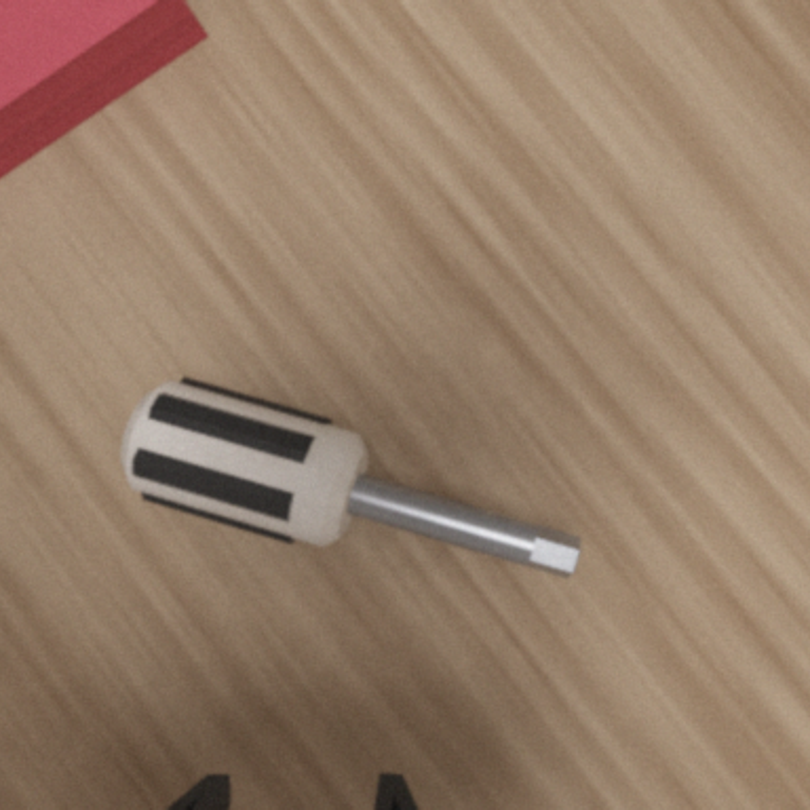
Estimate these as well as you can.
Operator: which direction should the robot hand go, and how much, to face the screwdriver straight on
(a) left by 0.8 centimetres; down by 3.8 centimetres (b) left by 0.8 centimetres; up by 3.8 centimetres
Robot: (b) left by 0.8 centimetres; up by 3.8 centimetres
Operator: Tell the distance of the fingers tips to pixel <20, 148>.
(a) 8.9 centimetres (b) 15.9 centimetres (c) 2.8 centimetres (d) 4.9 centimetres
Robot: (b) 15.9 centimetres
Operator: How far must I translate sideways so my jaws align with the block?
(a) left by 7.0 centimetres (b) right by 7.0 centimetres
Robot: (a) left by 7.0 centimetres
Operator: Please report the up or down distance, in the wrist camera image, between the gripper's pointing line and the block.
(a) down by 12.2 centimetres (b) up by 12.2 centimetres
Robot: (b) up by 12.2 centimetres
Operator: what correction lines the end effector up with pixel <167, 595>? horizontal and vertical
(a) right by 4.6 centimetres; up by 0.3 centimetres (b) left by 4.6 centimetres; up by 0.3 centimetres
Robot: (b) left by 4.6 centimetres; up by 0.3 centimetres
